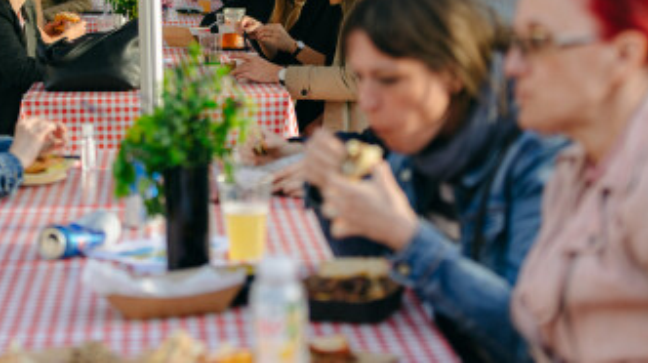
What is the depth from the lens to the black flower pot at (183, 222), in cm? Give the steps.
Opposite edges: (185, 166), (185, 269)
Physical size across the line of sight ≈ 22.3 cm
Size in pixels = 269 − 166 = 103 px
Focal length ≈ 1220 px
Depth = focal length × physical size / size in pixels = 1220 × 22.3 / 103 = 264.1 cm
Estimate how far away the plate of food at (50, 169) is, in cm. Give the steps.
Opposite edges: (24, 173), (70, 169)
Physical size across the line of sight ≈ 14.5 cm
Size in pixels = √((70 − 24)² + (173 − 169)²) = 46 px
Depth = focal length × physical size / size in pixels = 1220 × 14.5 / 46 = 384.6 cm
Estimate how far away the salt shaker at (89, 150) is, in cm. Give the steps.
Opposite edges: (87, 123), (89, 172)
Physical size across the line of sight ≈ 15.6 cm
Size in pixels = √((89 − 87)² + (172 − 123)²) = 49 px
Depth = focal length × physical size / size in pixels = 1220 × 15.6 / 49 = 388.4 cm
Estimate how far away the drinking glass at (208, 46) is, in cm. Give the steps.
Opposite edges: (207, 32), (211, 64)
Physical size across the line of sight ≈ 17.8 cm
Size in pixels = √((211 − 207)² + (64 − 32)²) = 32 px
Depth = focal length × physical size / size in pixels = 1220 × 17.8 / 32 = 678.6 cm
